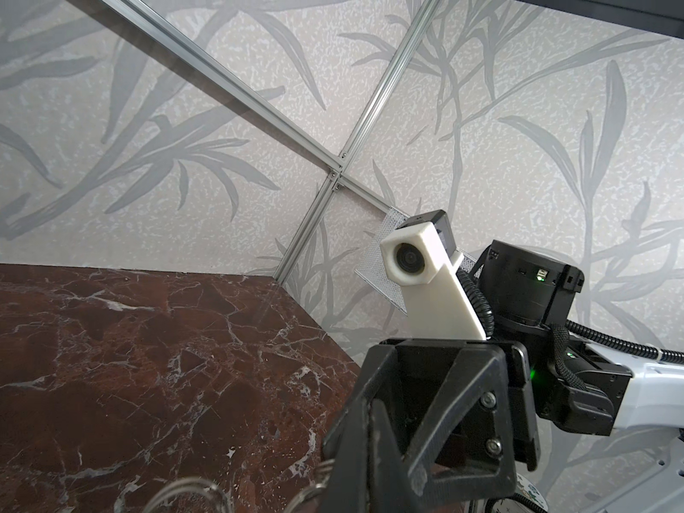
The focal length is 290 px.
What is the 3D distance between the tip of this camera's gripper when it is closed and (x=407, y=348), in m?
0.102

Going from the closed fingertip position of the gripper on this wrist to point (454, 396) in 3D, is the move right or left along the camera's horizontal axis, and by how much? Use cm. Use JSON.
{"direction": "right", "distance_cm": 4.5}

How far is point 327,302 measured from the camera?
882 mm

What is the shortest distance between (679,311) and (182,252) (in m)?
1.024

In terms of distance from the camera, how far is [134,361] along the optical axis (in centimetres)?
43.3

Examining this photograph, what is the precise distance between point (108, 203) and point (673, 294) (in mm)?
1051

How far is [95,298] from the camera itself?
19.37 inches

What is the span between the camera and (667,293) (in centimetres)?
49.9

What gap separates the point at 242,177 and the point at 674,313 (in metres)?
0.928

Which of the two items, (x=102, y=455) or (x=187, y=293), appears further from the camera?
(x=187, y=293)

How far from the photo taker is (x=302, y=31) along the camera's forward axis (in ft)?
2.000

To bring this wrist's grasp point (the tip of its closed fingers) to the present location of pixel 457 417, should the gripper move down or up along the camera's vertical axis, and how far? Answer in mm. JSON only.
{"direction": "down", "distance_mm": 18}

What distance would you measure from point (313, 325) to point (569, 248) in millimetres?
640

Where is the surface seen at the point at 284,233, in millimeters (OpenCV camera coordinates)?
(-170, -64, 893)

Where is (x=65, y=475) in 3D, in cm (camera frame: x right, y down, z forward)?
(-25.7, 19.2, 29.6)

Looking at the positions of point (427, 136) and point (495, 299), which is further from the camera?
point (427, 136)

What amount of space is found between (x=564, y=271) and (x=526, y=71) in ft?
2.249

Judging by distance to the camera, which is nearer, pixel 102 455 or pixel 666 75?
pixel 102 455

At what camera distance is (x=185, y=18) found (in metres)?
0.472

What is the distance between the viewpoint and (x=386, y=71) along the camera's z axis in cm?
82.4

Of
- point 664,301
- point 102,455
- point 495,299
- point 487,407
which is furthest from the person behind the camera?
point 664,301

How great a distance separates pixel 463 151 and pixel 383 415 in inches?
30.21

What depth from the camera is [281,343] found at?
25.63 inches

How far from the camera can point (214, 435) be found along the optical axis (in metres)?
0.400

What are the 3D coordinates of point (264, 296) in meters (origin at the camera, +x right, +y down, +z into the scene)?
(-0.199, 0.098, 0.786)

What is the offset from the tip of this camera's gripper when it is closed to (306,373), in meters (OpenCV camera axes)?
(-0.079, 0.177, 0.514)

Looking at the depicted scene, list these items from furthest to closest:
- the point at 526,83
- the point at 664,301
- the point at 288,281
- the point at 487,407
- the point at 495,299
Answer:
the point at 288,281
the point at 526,83
the point at 664,301
the point at 495,299
the point at 487,407
